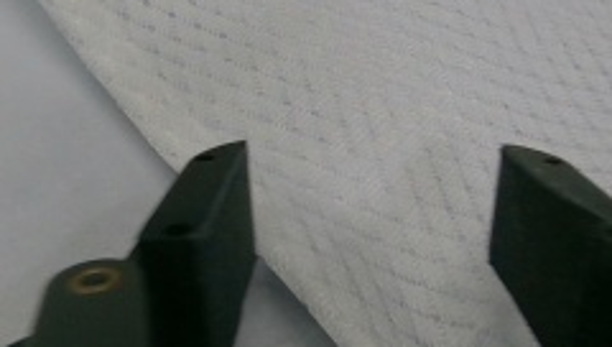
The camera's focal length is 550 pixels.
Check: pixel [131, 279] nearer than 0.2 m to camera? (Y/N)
Y

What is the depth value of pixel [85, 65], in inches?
Roughly 5.6 in.

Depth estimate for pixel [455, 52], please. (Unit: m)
0.146 m or so.

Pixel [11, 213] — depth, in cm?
Looks like 12.5 cm.

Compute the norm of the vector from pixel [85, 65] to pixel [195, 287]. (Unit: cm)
About 9.1 cm apart.

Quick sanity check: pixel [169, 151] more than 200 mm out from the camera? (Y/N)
N

